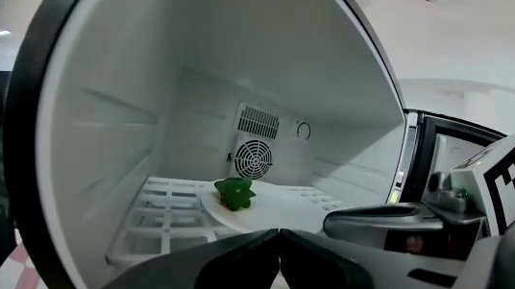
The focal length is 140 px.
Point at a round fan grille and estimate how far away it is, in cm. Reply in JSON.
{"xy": [253, 159], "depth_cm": 27.6}
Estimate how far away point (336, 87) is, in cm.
18.6
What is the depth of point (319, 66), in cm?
14.9
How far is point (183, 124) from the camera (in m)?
0.20
